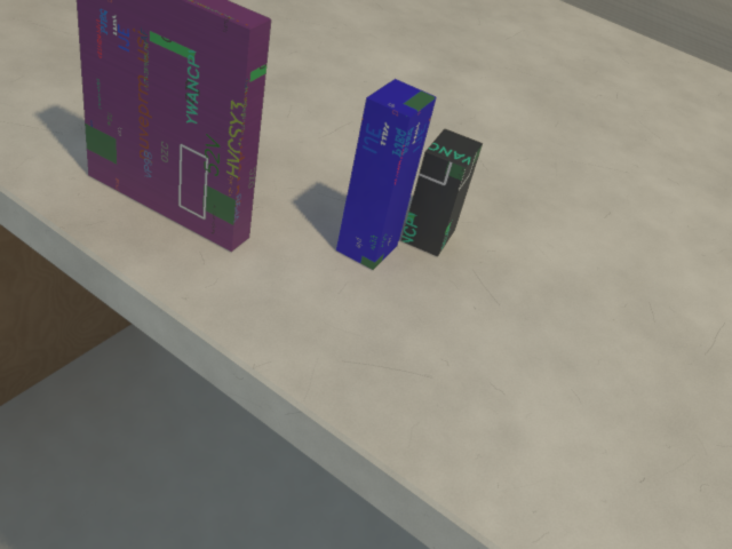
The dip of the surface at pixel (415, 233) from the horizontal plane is 90°.
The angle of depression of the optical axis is 40°.
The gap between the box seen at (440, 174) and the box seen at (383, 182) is 0.5 centimetres.
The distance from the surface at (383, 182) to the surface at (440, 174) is 3.9 centimetres.
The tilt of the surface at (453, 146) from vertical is 90°.
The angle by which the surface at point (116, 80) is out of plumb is 0°.
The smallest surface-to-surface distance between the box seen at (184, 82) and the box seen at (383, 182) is 4.8 centimetres.
